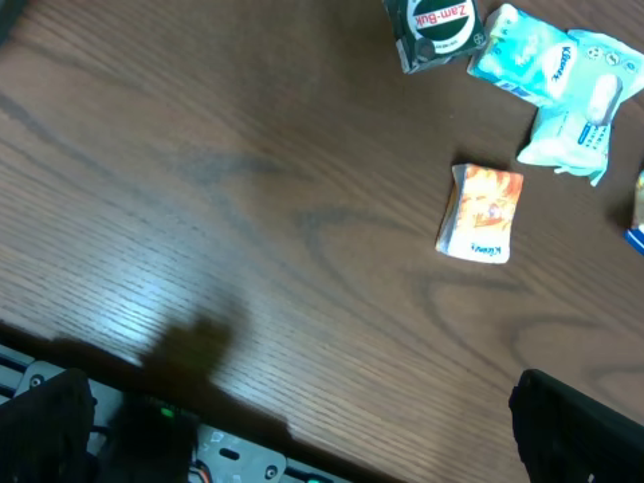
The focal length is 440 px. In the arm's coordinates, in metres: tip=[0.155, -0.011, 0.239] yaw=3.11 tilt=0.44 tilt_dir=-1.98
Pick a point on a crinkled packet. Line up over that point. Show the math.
Crinkled packet: pixel (487, 189)
Going straight down, the gripper lands at: (241, 268)
Gap right in the picture ≈ 0.185 m
Gap up in the picture ≈ 0.064 m
Picture right, in the arm's axes = (cos(yaw), sin(yaw)) = (cos(3.11), sin(3.11)) = (-1.000, 0.032)
Picture up, in the arm's axes = (-sin(yaw), cos(yaw)) = (-0.032, -1.000)
Move = gap right × picture right + gap up × picture up = 0.185 × (-1.000, 0.032) + 0.064 × (-0.032, -1.000) = (-0.187, -0.058) m
Target = tip + move = (0.155, -0.011) + (-0.187, -0.058) = (-0.032, -0.069) m
Distance to move = √((-0.187)² + (-0.058)²) = 0.196 m
Lined up before the move (within 0.02 m)? 0.196 ≥ 0.02, so no
